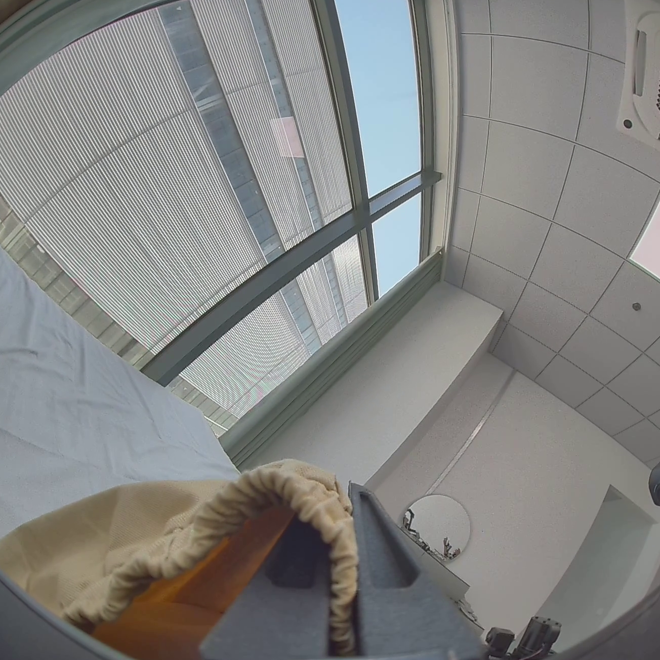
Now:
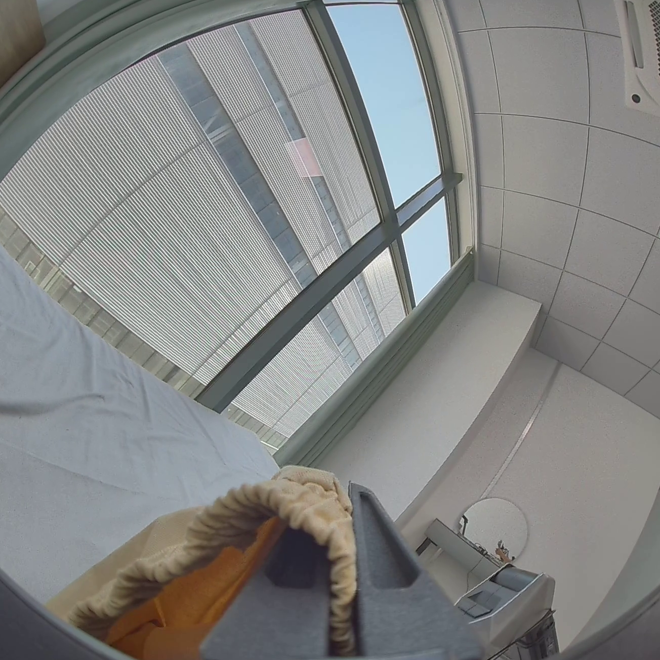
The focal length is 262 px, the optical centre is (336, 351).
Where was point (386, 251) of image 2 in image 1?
[354, 238]
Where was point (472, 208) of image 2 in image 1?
[447, 209]
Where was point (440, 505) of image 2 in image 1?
[385, 498]
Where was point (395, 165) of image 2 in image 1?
[374, 155]
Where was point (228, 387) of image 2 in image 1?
[176, 359]
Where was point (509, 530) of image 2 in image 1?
[452, 527]
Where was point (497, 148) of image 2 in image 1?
[480, 153]
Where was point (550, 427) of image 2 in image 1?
[500, 431]
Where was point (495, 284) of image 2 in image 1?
[459, 287]
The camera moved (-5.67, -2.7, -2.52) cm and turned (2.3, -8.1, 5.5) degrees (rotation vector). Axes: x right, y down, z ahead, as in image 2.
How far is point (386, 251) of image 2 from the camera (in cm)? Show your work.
In image 1: (354, 238)
Lens distortion: small
With the camera's turn undone = (354, 238) rotated by (-2.3, 8.1, -5.5) degrees = (381, 246)
Parallax in x = 381 - 386 = -5 px, too small to triangulate
Depth by eye ≈ 180.9 cm
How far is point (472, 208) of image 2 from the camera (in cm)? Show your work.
In image 1: (447, 209)
Lens distortion: too large to triangulate
Depth by eye ≈ 198.4 cm
